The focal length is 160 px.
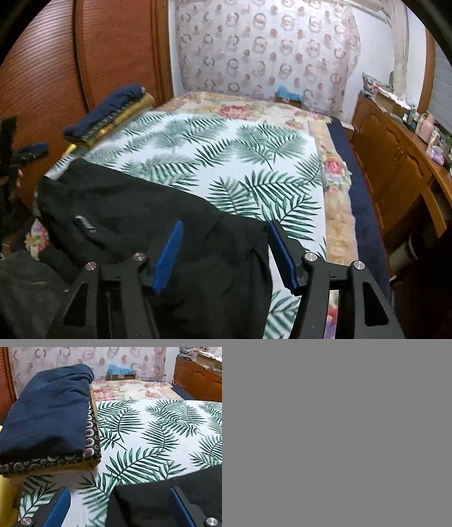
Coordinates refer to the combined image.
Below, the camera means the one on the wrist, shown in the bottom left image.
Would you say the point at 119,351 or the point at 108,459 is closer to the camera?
the point at 108,459

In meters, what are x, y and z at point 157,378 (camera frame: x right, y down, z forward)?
(0.646, -0.835, 2.112)

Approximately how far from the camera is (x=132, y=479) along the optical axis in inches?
8.94

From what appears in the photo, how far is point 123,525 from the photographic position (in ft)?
0.526

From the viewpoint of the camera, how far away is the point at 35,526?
6.8 cm

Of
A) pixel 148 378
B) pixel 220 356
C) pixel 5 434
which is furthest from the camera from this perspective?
pixel 148 378

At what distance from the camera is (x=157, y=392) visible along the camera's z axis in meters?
1.262

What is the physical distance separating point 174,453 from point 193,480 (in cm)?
7.8

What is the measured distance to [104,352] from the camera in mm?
1823

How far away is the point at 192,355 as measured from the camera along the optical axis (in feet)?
5.555

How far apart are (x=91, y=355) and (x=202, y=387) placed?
1391 mm

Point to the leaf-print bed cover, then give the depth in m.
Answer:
[162, 435], 0.324 m

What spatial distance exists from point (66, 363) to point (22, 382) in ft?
2.067

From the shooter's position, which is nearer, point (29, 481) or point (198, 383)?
point (29, 481)

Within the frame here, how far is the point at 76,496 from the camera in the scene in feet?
0.654

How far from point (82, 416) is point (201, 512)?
19.9 centimetres

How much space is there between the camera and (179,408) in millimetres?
437

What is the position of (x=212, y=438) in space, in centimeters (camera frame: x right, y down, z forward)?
(23.4, 0.0, 32.0)
